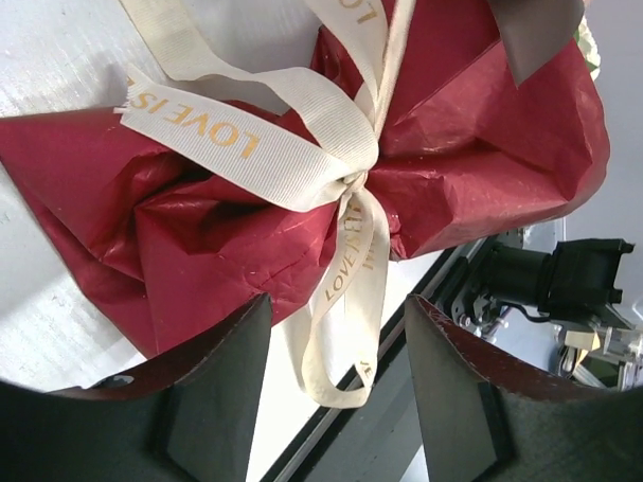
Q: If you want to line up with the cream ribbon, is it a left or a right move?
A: left
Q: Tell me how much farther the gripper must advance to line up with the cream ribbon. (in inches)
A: 1.4 inches
